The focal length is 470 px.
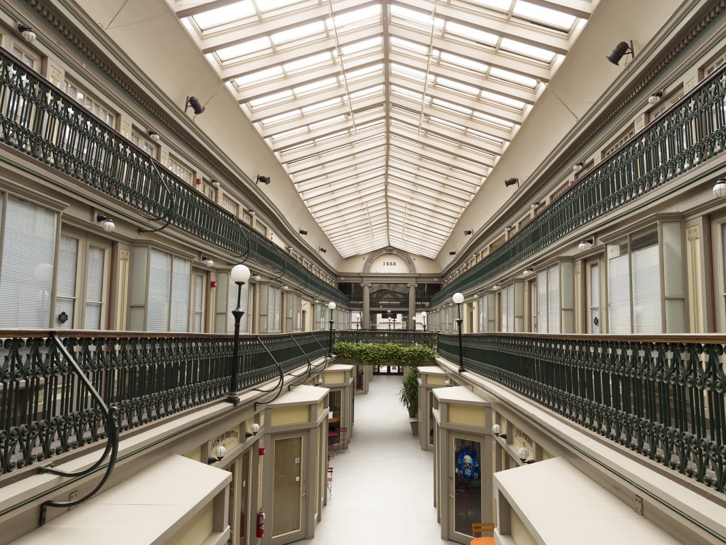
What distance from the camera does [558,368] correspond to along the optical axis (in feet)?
20.7

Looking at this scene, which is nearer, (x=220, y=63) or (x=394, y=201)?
(x=220, y=63)

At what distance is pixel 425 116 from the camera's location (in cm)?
1646

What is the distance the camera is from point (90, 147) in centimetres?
718

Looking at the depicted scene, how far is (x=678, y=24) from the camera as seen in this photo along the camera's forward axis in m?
7.17

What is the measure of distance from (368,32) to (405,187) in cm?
1313

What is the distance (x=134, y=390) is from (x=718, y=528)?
537 cm

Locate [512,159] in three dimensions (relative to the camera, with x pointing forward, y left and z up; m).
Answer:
(16.00, -5.17, 3.92)

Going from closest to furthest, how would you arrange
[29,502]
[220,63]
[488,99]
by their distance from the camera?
[29,502] < [220,63] < [488,99]

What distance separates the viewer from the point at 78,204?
7.39 metres

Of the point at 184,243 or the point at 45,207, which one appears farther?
the point at 184,243

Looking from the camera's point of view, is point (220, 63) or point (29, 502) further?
point (220, 63)

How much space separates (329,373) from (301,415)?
866 cm

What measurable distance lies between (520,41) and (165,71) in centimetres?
781

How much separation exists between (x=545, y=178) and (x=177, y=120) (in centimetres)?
1033

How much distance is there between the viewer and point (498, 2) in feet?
32.2

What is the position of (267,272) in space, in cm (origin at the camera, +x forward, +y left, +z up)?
(1730, 348, 1)

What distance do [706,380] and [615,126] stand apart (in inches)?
319

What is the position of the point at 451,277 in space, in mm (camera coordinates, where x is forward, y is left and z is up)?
(34540, -6600, -382)

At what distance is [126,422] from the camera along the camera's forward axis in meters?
5.28

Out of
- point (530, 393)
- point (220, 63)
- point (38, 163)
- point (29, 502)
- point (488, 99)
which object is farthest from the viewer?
point (488, 99)

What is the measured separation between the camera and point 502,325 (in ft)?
60.5

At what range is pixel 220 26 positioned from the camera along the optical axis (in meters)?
10.4
